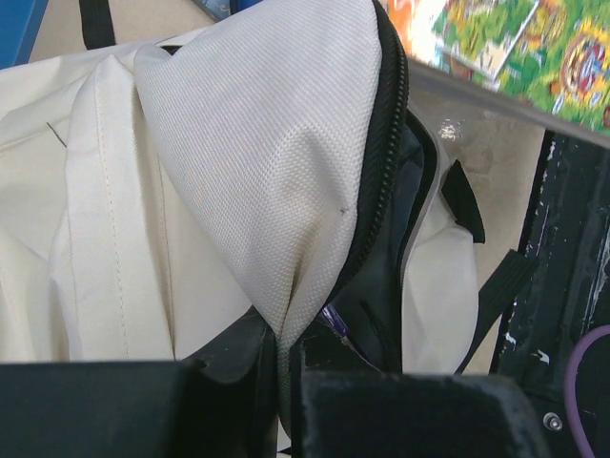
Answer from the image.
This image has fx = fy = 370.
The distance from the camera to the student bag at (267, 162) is 9.8 cm.
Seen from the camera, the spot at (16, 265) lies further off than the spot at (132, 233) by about 6.4 cm.
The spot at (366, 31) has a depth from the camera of 9.5 cm.
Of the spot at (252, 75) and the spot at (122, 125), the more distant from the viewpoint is the spot at (122, 125).
